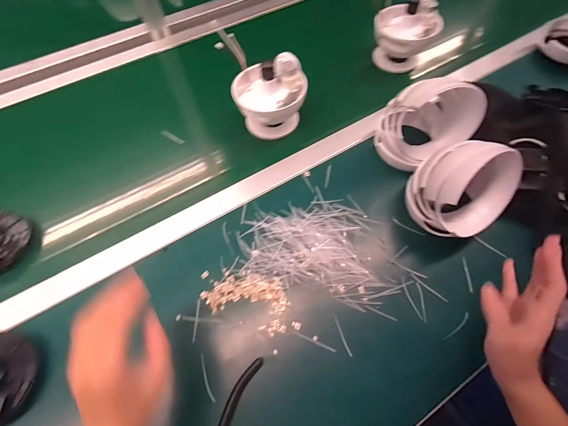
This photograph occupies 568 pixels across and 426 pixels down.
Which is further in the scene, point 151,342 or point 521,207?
point 521,207

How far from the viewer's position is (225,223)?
42.6 centimetres

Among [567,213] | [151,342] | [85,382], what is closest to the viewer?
[85,382]

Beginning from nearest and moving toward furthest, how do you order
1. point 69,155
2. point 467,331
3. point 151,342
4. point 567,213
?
1. point 151,342
2. point 467,331
3. point 567,213
4. point 69,155

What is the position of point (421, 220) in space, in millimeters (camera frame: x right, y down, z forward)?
(198, 11, 410)

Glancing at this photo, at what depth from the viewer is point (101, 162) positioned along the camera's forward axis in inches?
36.96

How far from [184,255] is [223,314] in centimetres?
10.1

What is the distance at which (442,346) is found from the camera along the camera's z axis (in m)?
0.357

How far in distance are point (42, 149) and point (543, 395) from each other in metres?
1.131

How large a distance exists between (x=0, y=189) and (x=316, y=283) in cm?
86.3

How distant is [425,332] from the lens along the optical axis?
0.361 m

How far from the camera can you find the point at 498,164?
358 millimetres

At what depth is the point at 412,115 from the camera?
50.9cm

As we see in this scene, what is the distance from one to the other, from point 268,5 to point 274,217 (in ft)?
2.024

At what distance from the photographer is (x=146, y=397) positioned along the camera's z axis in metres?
0.228

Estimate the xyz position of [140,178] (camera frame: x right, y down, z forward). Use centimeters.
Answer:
(-51.9, -12.5, 103.1)

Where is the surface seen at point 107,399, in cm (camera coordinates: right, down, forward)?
(-12.9, 13.6, 20.9)

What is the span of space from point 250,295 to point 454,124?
15.86 inches

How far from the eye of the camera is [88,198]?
93.5cm

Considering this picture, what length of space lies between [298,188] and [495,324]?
0.293 meters

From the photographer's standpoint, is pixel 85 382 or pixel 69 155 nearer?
pixel 85 382

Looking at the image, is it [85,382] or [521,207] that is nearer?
[85,382]

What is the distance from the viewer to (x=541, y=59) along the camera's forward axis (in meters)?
0.599
